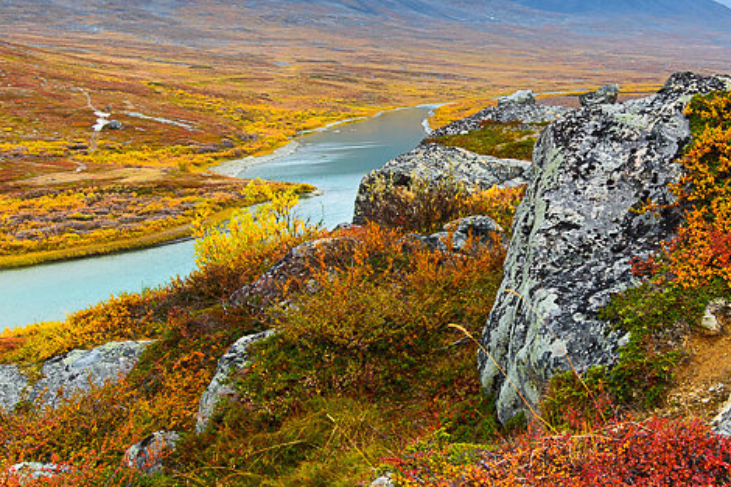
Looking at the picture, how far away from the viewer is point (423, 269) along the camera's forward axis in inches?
517

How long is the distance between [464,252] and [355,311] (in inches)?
154

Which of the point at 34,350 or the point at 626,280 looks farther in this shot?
the point at 34,350

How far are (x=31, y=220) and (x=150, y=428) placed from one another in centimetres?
5395

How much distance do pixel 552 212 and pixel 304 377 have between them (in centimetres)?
494

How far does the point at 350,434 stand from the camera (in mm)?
9253

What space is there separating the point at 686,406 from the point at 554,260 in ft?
10.6

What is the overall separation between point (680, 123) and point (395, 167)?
714 inches

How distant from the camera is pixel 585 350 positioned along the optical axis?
7.53 m

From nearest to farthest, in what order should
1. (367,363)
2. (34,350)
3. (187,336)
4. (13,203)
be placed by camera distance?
(367,363), (187,336), (34,350), (13,203)

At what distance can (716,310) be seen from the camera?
701 cm

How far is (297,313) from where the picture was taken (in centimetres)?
1189

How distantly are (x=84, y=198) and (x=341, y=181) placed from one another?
23679 millimetres

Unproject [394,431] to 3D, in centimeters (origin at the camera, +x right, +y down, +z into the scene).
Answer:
(49, 271, 915)

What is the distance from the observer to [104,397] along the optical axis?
13347mm

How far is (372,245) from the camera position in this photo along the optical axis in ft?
50.8

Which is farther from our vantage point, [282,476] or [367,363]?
[367,363]

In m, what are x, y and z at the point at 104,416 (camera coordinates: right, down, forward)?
(-4.49, 3.14, 12.53)

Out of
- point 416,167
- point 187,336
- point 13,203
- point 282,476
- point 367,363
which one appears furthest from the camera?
point 13,203

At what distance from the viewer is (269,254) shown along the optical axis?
18.1m

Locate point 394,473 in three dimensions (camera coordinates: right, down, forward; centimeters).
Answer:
(35, 240, 661)

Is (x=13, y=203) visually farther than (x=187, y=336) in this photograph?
Yes

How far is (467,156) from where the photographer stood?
31120 millimetres
